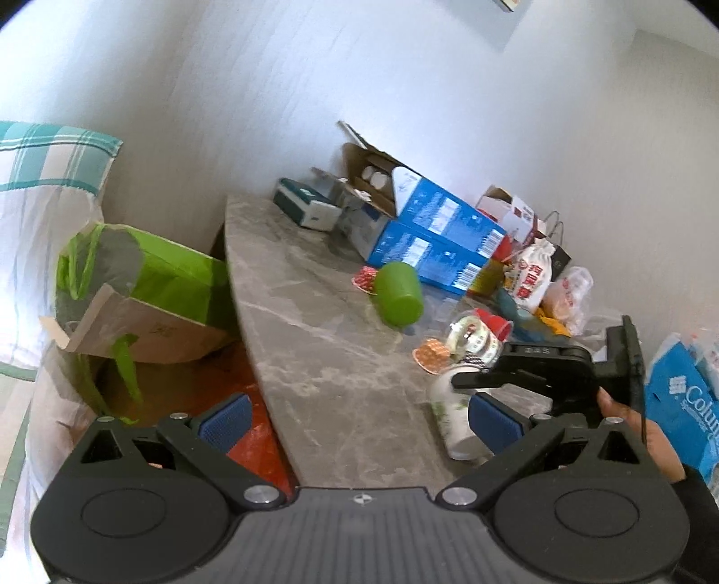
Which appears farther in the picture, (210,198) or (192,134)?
(210,198)

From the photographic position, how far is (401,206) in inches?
23.58

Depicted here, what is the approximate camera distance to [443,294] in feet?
2.443

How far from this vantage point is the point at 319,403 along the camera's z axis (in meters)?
0.286

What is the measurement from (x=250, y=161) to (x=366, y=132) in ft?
0.954

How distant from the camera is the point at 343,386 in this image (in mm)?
321

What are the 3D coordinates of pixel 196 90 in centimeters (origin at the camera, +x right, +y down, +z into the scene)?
(-34.0, -46.7, 52.0)

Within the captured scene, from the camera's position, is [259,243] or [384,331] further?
[259,243]

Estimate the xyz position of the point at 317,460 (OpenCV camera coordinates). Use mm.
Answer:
(-32, 109, 234)

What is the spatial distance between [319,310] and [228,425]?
31.2 centimetres

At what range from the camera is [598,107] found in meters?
0.905

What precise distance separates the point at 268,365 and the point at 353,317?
17.5cm

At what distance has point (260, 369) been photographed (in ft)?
0.935

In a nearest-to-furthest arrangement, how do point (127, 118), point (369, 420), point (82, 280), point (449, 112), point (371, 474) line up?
point (371, 474) → point (369, 420) → point (82, 280) → point (127, 118) → point (449, 112)

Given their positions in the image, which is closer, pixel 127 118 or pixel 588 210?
pixel 127 118

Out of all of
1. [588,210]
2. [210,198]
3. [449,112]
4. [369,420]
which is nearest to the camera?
[369,420]

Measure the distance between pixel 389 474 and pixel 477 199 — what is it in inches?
38.60

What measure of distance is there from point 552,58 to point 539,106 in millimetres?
204

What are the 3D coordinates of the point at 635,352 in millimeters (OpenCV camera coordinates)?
(240, 33, 217)

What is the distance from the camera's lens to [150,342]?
0.391 m

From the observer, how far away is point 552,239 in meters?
1.117

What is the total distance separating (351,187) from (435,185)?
17.3 centimetres

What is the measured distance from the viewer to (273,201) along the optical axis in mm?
732
